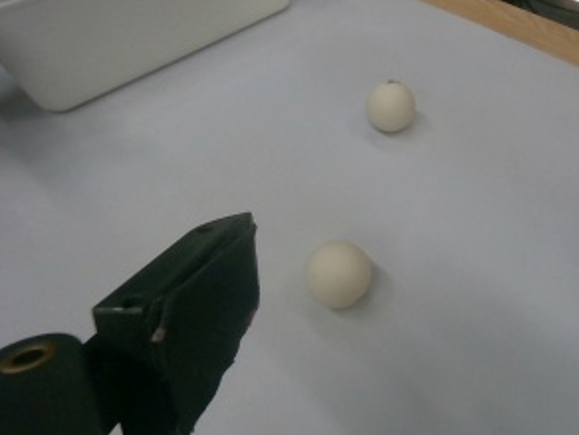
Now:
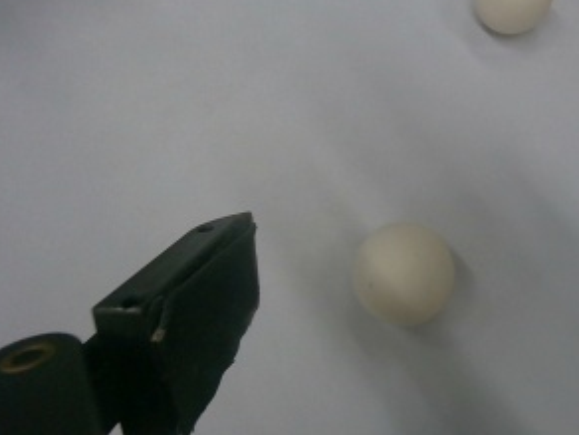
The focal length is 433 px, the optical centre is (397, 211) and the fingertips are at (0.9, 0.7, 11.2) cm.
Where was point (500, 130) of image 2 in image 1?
[399, 186]
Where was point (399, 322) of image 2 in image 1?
[337, 304]
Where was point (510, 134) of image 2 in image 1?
[406, 188]
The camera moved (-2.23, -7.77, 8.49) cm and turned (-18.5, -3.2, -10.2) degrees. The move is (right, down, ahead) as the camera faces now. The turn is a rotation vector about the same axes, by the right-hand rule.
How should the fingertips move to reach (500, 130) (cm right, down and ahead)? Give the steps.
In image 1: (399, 186)
Lens distortion: small
Without the rotation = (399, 186) rotated by (18.5, 3.2, 10.2) degrees = (442, 41)
Shift in y = 41 - 130 = -89 px
Pixels from centre = 41 - 211 = -170 px
Depth = (focal length * move down - pixels from centre * move ahead) / shift = (433 * (-7.77) - (-170) * 8.49) / (-89) = (-3364.41 - (-1443.3)) / (-89) = -1921.11 / (-89) = 21.6 cm
Right of the camera = (x - centre x) * depth / focal length = (500 - 397) * 21.6 / 433 = 5.1 cm
Down from the camera = (y - centre y) * depth / focal length = (130 - 211) * 21.6 / 433 = -4.0 cm
From the fingertips = (right, down, depth) - fingertips = (5.1, -4.0, 21.6) - (0.9, 0.7, 11.2) = (4.2, -4.7, 10.4) cm
Would closing now pinch that exact spot? no
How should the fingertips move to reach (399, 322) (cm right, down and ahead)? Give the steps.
In image 1: (337, 304)
Lens distortion: small
Without the rotation = (337, 304) rotated by (18.5, 3.2, 10.2) degrees = (359, 153)
Shift in y = 153 - 322 = -169 px
Pixels from centre = 153 - 211 = -58 px
Depth = (focal length * move down - pixels from centre * move ahead) / shift = (433 * (-7.77) - (-58) * 8.49) / (-169) = (-3364.41 - (-492.42)) / (-169) = -2871.99 / (-169) = 17.0 cm
Right of the camera = (x - centre x) * depth / focal length = (399 - 397) * 17.0 / 433 = 0.1 cm
Down from the camera = (y - centre y) * depth / focal length = (322 - 211) * 17.0 / 433 = 4.4 cm
From the fingertips = (right, down, depth) - fingertips = (0.1, 4.4, 17.0) - (0.9, 0.7, 11.2) = (-0.8, 3.7, 5.8) cm
Would closing now pinch that exact spot? no
